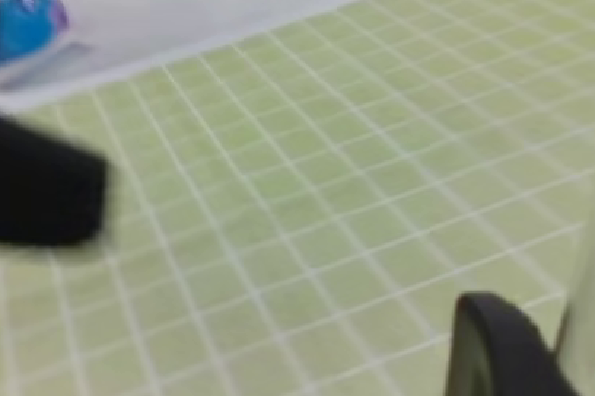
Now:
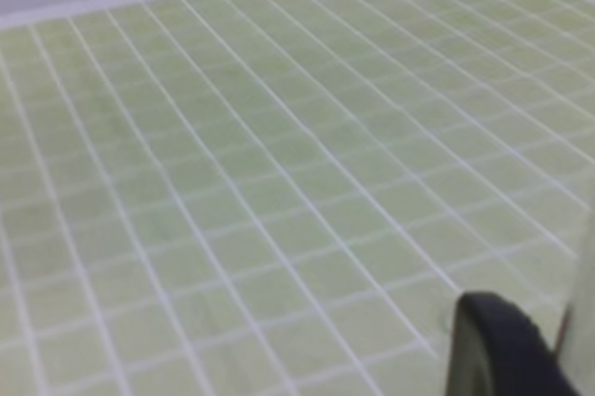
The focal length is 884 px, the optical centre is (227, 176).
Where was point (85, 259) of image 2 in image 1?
[199, 304]
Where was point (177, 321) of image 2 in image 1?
[294, 359]
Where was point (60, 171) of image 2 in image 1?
[168, 218]
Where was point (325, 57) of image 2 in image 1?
[419, 78]
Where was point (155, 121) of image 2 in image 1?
[255, 160]
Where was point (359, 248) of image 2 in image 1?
[472, 271]
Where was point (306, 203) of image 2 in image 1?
[414, 229]
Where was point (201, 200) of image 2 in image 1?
[307, 235]
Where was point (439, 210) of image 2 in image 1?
[553, 224]
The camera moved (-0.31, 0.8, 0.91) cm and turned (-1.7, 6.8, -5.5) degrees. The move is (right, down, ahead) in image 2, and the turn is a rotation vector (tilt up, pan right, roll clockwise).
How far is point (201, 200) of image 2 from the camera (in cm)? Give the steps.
Same point in image 1: (307, 235)
Lens distortion: small
With the camera's turn undone = (307, 235) rotated by (1.7, -6.8, 5.5) degrees = (197, 211)
Parallax in y = 211 − 200 = 11 px
Pixels from centre = 211 − 176 = 35 px
Depth = (focal length × move down − pixels from centre × move ahead) / parallax = (884 × 0.8 − 35 × 0.91) / 11 = (707.2 − 31.85) / 11 = 675.35 / 11 = 61.4 cm
